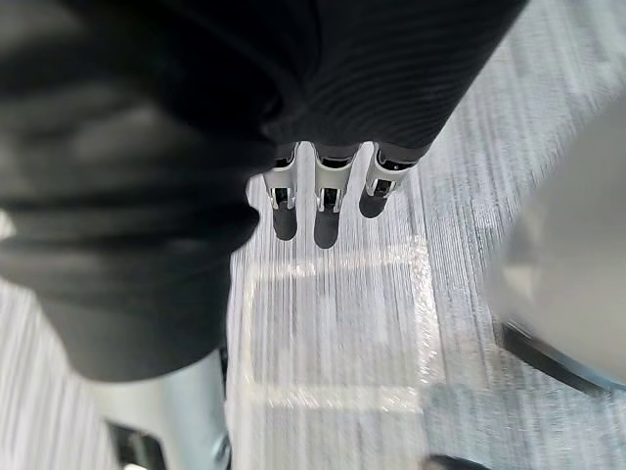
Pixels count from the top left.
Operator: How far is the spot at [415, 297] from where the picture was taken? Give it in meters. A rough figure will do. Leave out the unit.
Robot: 0.57
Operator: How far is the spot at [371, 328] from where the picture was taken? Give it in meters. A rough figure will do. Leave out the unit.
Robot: 0.59
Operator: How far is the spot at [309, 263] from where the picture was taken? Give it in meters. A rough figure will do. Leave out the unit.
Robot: 0.68
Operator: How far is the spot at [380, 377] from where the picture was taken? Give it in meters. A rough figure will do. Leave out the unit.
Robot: 0.56
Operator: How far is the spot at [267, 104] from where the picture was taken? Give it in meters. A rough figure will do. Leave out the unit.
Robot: 0.05
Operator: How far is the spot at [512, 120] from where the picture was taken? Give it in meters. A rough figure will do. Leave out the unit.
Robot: 0.59
